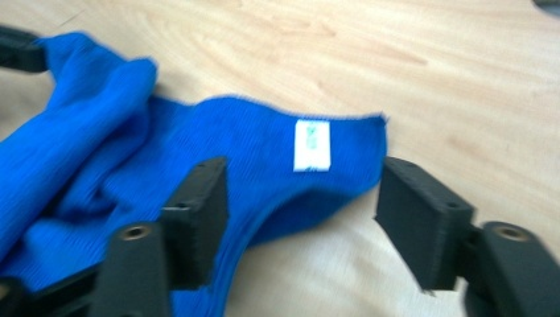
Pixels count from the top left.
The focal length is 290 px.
| the small white label near x=312, y=144 depth value | 0.177m |
| 3D dist the point at x=398, y=87 to the small white label near x=312, y=144 | 0.073m |
| the point at x=250, y=103 depth from viewpoint | 0.193m |
| the point at x=531, y=128 depth estimate | 0.163m |
| spatial distance the point at x=250, y=103 to the point at x=531, y=128 | 0.168m |
| distance from camera to the point at x=398, y=87 | 0.192m |
| lens-to-point at x=429, y=23 distance | 0.218m |
